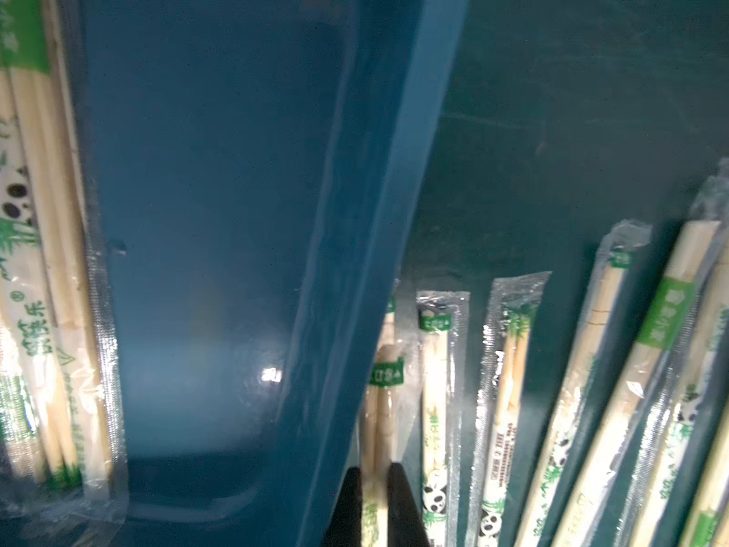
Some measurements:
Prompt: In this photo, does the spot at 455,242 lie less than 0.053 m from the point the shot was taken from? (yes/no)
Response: No

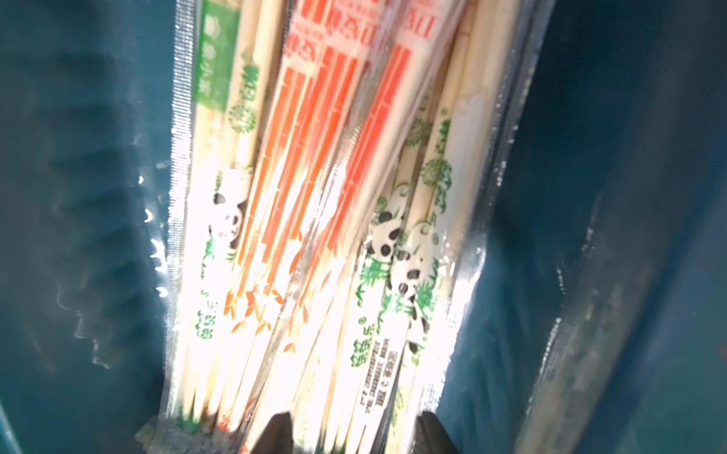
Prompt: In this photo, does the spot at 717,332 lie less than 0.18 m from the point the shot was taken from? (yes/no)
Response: Yes

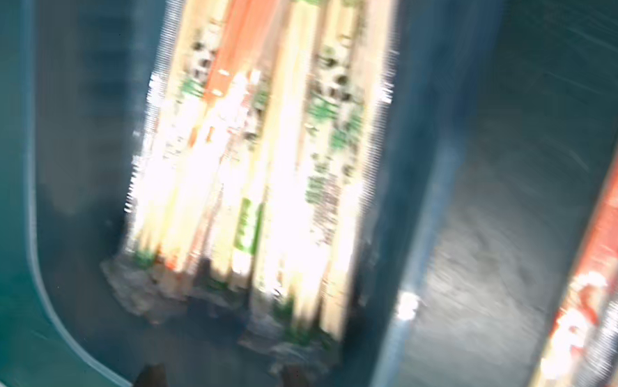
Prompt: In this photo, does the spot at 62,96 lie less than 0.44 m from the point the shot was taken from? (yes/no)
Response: Yes

